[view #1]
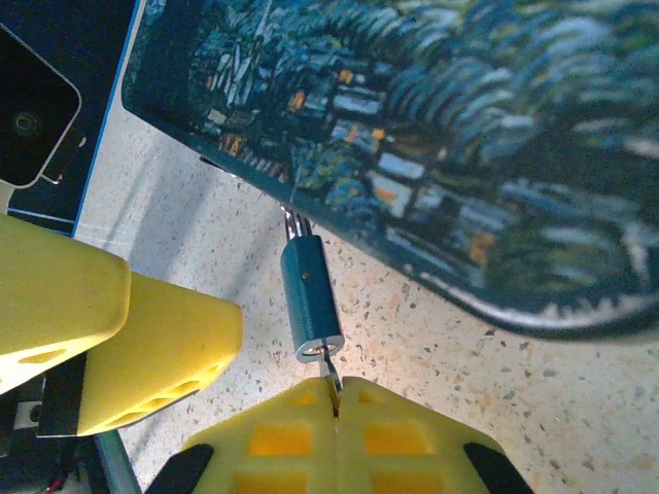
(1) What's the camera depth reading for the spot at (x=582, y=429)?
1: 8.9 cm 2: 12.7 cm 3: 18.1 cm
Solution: 1
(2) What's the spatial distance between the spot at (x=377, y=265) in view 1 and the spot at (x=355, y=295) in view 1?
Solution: 1.4 cm.
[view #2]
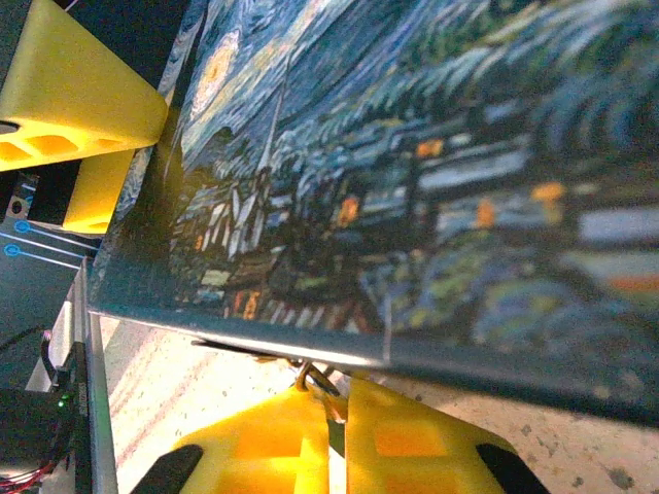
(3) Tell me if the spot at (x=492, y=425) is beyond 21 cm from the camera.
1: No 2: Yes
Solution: 1
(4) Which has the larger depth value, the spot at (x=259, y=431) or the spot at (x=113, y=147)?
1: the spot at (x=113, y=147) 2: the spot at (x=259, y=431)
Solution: 1
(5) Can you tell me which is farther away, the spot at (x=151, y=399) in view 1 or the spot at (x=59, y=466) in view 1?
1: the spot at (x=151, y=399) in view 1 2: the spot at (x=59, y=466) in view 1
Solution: 2
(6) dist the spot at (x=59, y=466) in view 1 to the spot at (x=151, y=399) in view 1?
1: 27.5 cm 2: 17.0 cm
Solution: 1
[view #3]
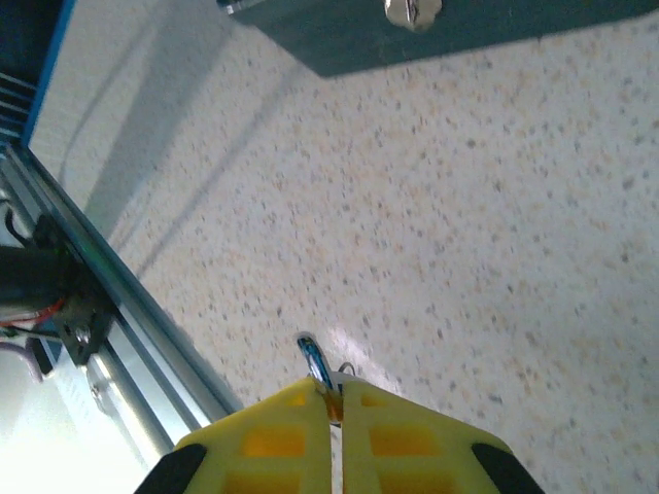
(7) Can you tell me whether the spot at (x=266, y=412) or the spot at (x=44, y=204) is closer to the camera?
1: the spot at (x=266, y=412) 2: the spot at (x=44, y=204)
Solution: 1
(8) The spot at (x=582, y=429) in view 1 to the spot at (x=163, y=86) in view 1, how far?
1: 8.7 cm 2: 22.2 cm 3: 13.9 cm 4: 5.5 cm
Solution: 3
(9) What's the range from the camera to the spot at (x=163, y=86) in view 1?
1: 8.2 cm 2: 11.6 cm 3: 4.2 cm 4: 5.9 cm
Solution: 2
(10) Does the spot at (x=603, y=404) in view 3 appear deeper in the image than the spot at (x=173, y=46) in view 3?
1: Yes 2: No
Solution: 2
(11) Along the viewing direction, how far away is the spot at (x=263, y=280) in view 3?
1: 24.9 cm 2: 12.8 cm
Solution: 1
